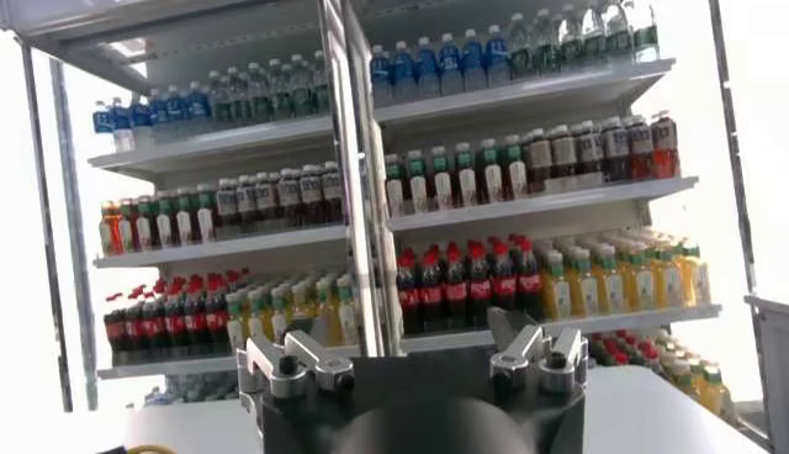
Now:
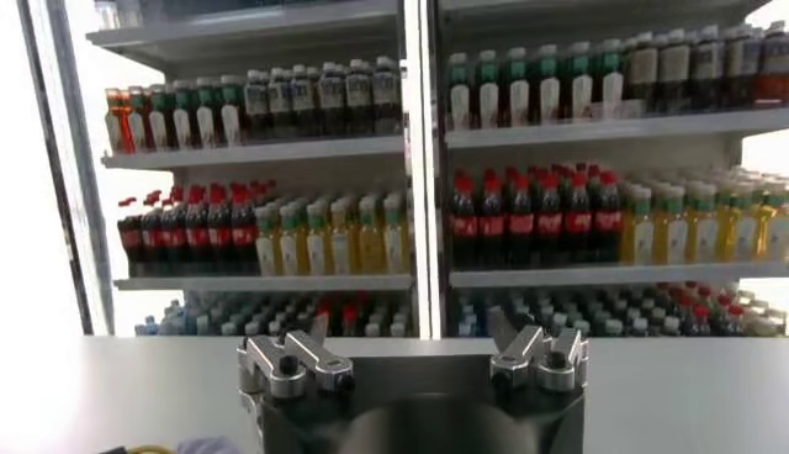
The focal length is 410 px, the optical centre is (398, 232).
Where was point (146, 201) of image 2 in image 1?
[130, 295]
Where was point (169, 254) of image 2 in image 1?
[149, 342]
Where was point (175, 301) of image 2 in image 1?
[156, 388]
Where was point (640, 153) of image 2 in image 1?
[565, 221]
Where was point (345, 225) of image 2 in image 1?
[306, 304]
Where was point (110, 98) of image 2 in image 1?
[104, 209]
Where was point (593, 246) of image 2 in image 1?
[520, 306]
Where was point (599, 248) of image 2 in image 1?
[526, 308]
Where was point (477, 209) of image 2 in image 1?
[417, 281]
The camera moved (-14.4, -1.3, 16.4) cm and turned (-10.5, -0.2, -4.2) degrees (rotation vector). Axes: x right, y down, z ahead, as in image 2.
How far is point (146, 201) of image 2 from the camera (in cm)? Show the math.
In image 1: (130, 295)
Lens distortion: small
Without the rotation = (130, 295) rotated by (10.5, 0.2, 4.2) degrees = (133, 200)
Parallax in x = 133 - 146 = -13 px
Pixels from centre = 133 - 398 = -265 px
Depth = (focal length × move right - pixels from centre × move ahead) / parallax = (410 × (-14.4) - (-265) × 16.4) / (-13) = (-5904 - (-4346)) / (-13) = -1558 / (-13) = 119.8 cm
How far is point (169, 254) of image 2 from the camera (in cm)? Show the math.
In image 1: (149, 342)
Lens distortion: small
Without the rotation = (149, 342) rotated by (10.5, 0.2, 4.2) degrees = (153, 247)
Parallax in x = 153 - 169 = -16 px
Pixels from centre = 153 - 398 = -245 px
Depth = (focal length × move right - pixels from centre × move ahead) / parallax = (410 × (-14.4) - (-245) × 16.4) / (-16) = (-5904 - (-4018)) / (-16) = -1886 / (-16) = 117.9 cm
